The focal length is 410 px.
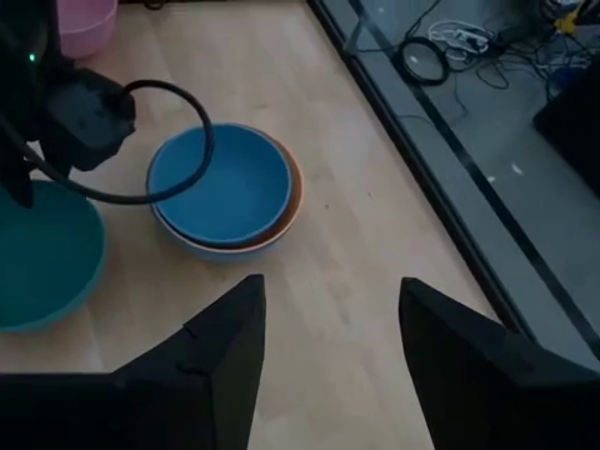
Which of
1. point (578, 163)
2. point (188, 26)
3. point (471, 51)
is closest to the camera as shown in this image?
point (188, 26)

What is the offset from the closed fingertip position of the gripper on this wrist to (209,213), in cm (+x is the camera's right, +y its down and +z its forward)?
(-10.7, -3.2, 33.8)

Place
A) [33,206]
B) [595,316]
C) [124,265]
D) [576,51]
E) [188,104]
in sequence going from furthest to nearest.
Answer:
1. [576,51]
2. [595,316]
3. [188,104]
4. [124,265]
5. [33,206]

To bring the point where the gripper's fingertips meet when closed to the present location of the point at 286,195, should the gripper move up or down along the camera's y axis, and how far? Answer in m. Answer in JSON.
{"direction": "up", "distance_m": 0.051}

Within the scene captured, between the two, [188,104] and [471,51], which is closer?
[188,104]

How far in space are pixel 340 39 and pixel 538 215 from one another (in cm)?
146.3

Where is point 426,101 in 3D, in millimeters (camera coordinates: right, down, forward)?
(602, -586, 1953)

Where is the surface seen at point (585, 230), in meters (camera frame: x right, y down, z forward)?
(1.259, 0.025, 1.819)

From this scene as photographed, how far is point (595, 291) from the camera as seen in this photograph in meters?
1.662

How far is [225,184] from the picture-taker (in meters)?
0.465

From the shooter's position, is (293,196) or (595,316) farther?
(595,316)

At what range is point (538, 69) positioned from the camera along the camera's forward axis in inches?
92.21

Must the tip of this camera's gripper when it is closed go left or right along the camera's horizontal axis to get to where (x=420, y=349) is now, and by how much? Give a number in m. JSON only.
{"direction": "right", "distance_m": 0.019}

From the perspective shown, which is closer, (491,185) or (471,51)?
(491,185)

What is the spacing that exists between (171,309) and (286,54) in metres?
0.469

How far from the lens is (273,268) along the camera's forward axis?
1.615ft

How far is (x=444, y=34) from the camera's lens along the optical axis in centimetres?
225.0

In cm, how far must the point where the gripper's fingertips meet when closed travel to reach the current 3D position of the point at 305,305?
37.8

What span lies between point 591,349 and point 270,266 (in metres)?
1.572

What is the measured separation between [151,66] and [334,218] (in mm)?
351

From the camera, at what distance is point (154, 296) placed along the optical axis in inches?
17.20

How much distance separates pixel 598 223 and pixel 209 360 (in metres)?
2.255

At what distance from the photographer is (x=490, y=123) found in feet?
6.594

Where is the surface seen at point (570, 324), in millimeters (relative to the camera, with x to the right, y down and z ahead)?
(1021, 375, 1553)

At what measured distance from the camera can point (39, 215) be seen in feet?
1.333

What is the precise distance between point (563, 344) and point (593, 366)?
0.124m

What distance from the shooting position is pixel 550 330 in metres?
1.513
